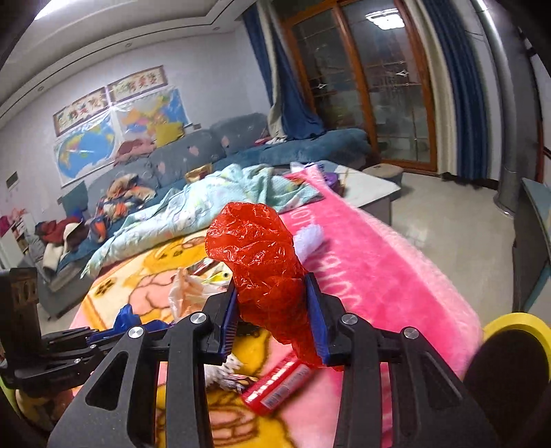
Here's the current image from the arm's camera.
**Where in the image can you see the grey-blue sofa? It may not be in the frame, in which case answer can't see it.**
193,155

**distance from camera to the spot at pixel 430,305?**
I'd say 0.196 meters.

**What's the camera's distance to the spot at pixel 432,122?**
Somewhere near 1.477 meters.

